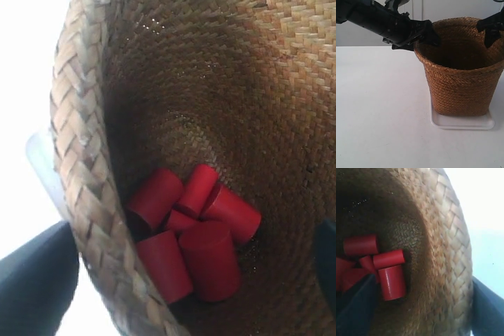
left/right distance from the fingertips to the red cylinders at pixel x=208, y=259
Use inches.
0.4 inches right
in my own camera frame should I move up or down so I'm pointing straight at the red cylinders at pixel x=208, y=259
down
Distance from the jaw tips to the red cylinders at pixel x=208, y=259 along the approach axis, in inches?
4.0 inches
